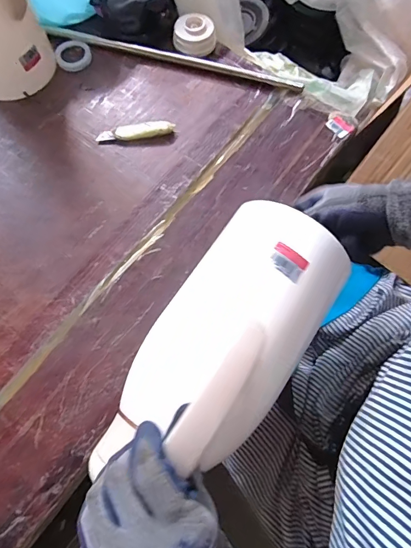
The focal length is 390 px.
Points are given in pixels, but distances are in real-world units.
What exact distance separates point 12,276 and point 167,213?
0.708 feet

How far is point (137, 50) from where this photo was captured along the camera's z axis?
2.039ft

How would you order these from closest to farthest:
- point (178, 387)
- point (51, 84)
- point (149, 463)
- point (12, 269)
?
1. point (149, 463)
2. point (178, 387)
3. point (12, 269)
4. point (51, 84)

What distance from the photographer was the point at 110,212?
1.746 feet

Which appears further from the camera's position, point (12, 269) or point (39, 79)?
point (39, 79)

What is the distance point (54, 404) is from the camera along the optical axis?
1.480ft

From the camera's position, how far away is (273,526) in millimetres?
470

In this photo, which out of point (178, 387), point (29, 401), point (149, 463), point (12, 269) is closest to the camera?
point (149, 463)

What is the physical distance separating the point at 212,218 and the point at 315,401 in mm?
271

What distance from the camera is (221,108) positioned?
59.3cm

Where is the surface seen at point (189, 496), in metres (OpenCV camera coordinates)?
(-0.010, 0.140, 0.247)

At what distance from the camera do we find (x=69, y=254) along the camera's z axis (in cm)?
51.0

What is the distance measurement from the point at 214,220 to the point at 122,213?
0.125 meters

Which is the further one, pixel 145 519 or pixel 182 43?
pixel 182 43

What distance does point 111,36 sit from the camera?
0.624 meters

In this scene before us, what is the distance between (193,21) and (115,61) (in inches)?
5.54

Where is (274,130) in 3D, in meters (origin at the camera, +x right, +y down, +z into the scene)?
(0.105, -0.217, 0.589)

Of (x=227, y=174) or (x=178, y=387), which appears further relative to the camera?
(x=227, y=174)

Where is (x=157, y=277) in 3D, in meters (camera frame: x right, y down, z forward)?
(-0.062, 0.004, 0.502)

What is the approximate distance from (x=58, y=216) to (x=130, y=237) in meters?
0.102

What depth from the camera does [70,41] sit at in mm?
636

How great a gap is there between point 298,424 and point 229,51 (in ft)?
1.881

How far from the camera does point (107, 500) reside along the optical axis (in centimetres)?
24.7
